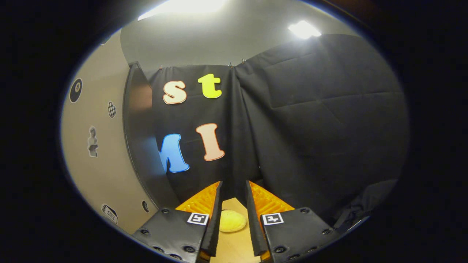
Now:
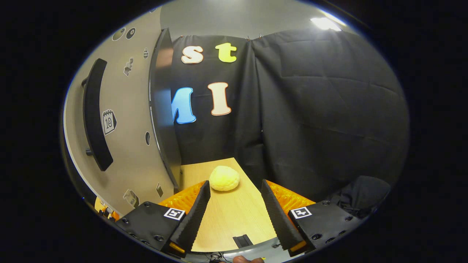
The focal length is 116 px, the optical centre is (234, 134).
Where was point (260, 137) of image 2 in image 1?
[258, 173]
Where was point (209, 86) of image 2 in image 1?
[197, 129]
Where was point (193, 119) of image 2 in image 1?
[187, 167]
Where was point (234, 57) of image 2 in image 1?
[219, 91]
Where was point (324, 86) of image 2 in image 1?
[319, 111]
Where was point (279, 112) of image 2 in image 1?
[275, 147]
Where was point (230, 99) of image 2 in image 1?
[222, 140]
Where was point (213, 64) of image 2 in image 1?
[198, 103]
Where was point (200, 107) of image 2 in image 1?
[192, 153]
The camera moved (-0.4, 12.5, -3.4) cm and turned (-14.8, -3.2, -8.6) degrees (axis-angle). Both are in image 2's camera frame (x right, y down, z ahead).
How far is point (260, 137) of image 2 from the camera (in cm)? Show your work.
Same point in image 1: (258, 173)
Lens distortion: too large to triangulate
Depth by eye ≈ 91.1 cm
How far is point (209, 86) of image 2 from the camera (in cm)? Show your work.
Same point in image 1: (197, 129)
Lens distortion: too large to triangulate
Depth by eye ≈ 76.1 cm
